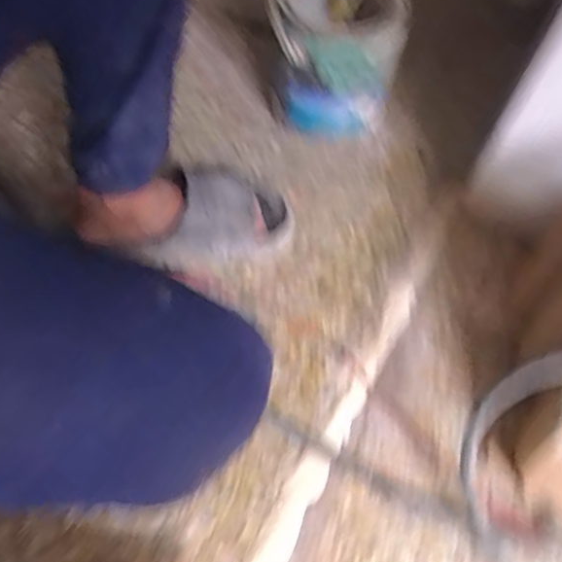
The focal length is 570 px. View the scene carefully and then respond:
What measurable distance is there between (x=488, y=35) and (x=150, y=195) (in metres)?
0.574

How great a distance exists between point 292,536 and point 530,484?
244mm

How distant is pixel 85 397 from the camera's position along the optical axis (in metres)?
0.335

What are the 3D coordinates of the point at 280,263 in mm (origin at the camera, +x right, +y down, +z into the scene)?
(-1, -23, 716)

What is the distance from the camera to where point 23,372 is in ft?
1.068

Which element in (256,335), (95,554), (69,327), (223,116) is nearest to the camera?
(69,327)

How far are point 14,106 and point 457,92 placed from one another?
687 mm

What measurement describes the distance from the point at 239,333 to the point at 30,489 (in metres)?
0.160

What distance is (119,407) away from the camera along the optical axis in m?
0.340

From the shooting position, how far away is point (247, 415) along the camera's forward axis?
383mm

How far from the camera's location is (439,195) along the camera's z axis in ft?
2.599

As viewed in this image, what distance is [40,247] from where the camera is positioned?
378 mm

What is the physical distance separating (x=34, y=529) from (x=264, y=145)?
547 millimetres

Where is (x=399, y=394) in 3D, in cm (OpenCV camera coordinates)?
(13.4, 12.8, 64.5)

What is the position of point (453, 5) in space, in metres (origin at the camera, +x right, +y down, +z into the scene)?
(0.271, -0.432, 0.873)

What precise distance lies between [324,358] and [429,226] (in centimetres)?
24.0

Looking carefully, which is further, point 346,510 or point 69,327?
point 346,510

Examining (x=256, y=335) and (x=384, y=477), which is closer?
(x=256, y=335)

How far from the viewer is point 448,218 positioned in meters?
0.769

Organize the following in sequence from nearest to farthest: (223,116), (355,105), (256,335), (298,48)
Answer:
(256,335) < (298,48) < (355,105) < (223,116)

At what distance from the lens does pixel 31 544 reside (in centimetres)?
55.9

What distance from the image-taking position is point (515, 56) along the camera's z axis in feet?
2.761

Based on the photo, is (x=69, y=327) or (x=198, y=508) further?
(x=198, y=508)
